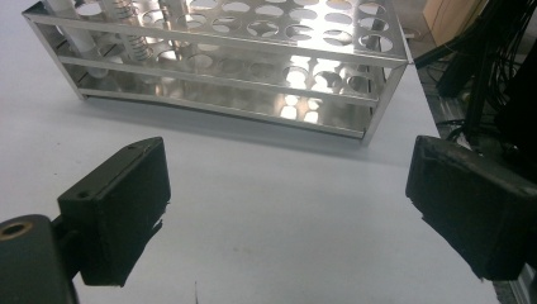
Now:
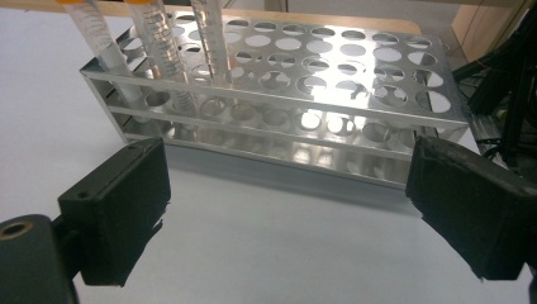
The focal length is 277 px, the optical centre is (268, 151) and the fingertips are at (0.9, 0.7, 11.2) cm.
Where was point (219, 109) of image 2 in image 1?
[177, 57]
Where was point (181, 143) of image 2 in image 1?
[141, 98]
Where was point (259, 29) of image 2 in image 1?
out of view
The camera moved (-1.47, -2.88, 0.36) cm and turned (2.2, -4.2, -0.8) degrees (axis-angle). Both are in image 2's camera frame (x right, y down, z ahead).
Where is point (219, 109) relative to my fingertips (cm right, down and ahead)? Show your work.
Same point in image 1: (177, 57)
Lens distortion: small
Without the rotation = (177, 57) rotated by (-2.2, 4.2, 0.8) degrees = (201, 69)
Shift in y = 69 − 109 = -40 px
Pixels from centre = 69 − 151 = -82 px
Depth = (focal length × move down − pixels from centre × move ahead) ÷ shift = (277 × (-2.88) − (-82) × 0.36) ÷ (-40) = (-797.76 − (-29.52)) ÷ (-40) = -768.24 ÷ (-40) = 19.2 cm
Right of the camera = (x − centre x) × depth ÷ focal length = (219 − 268) × 19.2 ÷ 277 = -3.4 cm
Down from the camera = (y − centre y) × depth ÷ focal length = (109 − 151) × 19.2 ÷ 277 = -2.9 cm
Offset = (right, down, depth) − fingertips = (-3.4, -2.9, 19.2) − (0.9, 0.7, 11.2) = (-4.3, -3.6, 8.0) cm
Between the fingers? no
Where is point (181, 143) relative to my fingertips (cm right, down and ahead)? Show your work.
Same point in image 1: (141, 98)
Lens distortion: small
Without the rotation = (141, 98) rotated by (-2.2, 4.2, 0.8) degrees = (166, 109)
Shift in y = 109 − 143 = -34 px
Pixels from centre = 109 − 151 = -42 px
Depth = (focal length × move down − pixels from centre × move ahead) ÷ shift = (277 × (-2.88) − (-42) × 0.36) ÷ (-34) = (-797.76 − (-15.12)) ÷ (-34) = -782.64 ÷ (-34) = 23.0 cm
Right of the camera = (x − centre x) × depth ÷ focal length = (181 − 268) × 23.0 ÷ 277 = -7.2 cm
Down from the camera = (y − centre y) × depth ÷ focal length = (143 − 151) × 23.0 ÷ 277 = -0.7 cm
Offset = (right, down, depth) − fingertips = (-7.2, -0.7, 23.0) − (0.9, 0.7, 11.2) = (-8.1, -1.4, 11.8) cm
Between the fingers? no
